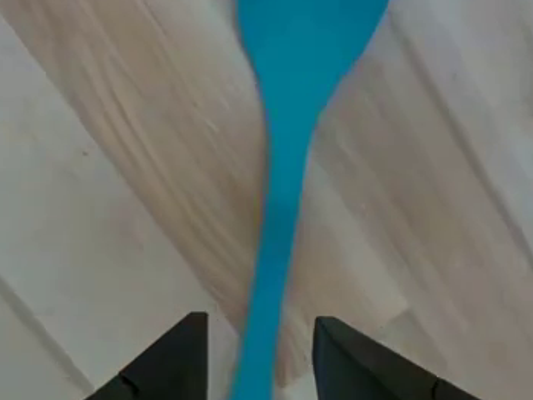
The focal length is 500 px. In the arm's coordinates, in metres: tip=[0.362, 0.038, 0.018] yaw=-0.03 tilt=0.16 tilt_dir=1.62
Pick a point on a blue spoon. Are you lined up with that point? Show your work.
Blue spoon: at (280, 203)
Spot straight below the gripper: (257, 300)
Gap right in the picture: about 0.005 m
Gap up in the picture: about 0.026 m
Picture right, in the arm's axes = (cos(yaw), sin(yaw)) = (cos(-0.03), sin(-0.03)) = (1.000, -0.030)
Picture up, in the arm's axes = (-sin(yaw), cos(yaw)) = (0.030, 1.000)
Move = gap right * picture right + gap up * picture up = 0.005 * (1.000, -0.030) + 0.026 * (0.030, 1.000) = (0.006, 0.026) m
New position = tip + move = (0.362, 0.038) + (0.006, 0.026) = (0.368, 0.064) m
Length of the move = sqrt(0.006^2 + 0.026^2) = 0.027 m
Lined up (within 0.02 m)? 0.027 >= 0.02, so no
